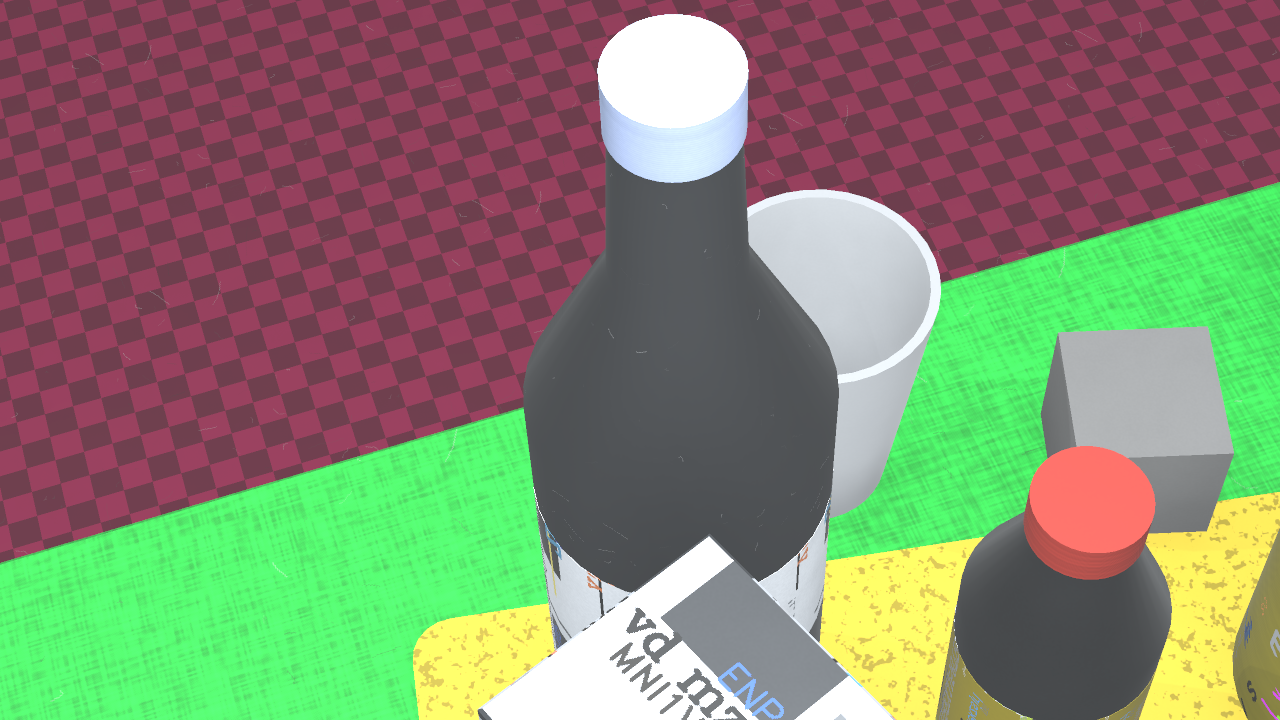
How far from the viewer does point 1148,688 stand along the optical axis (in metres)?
0.602

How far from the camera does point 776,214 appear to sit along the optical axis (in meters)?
0.701

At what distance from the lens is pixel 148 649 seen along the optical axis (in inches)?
28.58

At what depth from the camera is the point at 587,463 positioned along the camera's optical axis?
52.8 centimetres

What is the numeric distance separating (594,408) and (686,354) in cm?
2.9

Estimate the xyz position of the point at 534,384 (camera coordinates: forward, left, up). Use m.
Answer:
(0.542, 0.025, -0.006)

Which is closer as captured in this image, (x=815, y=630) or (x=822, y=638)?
(x=815, y=630)

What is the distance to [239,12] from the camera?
2.041 metres

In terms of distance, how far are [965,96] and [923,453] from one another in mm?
1244

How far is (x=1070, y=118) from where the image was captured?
1945mm

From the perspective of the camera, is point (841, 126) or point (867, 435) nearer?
point (867, 435)

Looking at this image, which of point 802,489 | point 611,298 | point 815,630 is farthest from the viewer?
point 815,630

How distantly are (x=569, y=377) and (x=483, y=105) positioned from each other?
57.85 inches

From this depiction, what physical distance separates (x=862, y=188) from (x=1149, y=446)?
4.010 ft

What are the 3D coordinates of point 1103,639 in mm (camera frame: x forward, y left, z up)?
(567, -115, -69)

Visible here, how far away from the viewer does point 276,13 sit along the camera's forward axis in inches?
80.27

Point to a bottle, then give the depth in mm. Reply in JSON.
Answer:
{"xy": [678, 356], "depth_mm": 503}

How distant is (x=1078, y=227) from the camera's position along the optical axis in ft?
6.166
